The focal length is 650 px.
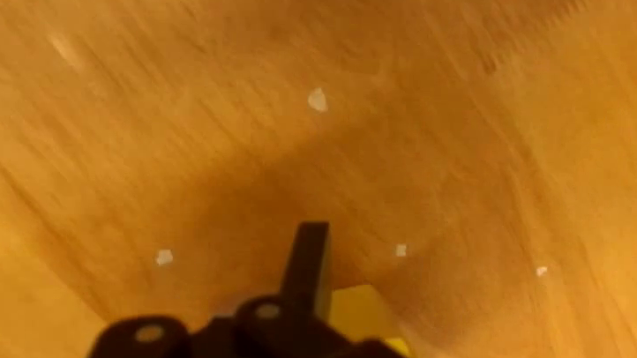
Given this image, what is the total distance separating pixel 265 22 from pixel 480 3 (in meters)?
0.076

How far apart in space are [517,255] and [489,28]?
0.294 feet

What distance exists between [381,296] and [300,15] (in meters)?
0.108

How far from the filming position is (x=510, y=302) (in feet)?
0.840

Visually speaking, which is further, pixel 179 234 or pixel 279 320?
pixel 179 234

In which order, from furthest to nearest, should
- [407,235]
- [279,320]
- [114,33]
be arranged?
[407,235]
[114,33]
[279,320]

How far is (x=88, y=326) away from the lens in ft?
0.774

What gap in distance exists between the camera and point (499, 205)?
0.805 feet

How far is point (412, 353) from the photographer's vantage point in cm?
24.8

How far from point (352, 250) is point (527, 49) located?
9.9 centimetres

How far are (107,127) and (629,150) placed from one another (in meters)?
0.195

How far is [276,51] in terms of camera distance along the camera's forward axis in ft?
0.732

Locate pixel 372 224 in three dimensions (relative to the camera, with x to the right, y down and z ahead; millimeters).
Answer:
(20, 17, 241)

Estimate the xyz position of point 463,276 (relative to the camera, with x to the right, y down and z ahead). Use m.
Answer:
(0.057, 0.039, 0.250)

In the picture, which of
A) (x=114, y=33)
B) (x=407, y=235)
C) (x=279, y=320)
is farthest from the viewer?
(x=407, y=235)

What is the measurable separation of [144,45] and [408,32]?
88 mm

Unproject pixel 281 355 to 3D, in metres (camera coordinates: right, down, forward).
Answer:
(-0.006, 0.028, 0.102)

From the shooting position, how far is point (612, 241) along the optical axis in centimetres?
25.6

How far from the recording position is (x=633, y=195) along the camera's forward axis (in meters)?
0.252

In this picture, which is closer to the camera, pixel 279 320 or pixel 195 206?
pixel 279 320

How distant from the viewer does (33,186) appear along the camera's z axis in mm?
224

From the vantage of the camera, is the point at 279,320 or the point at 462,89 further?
the point at 462,89

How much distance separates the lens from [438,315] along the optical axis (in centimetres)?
25.3
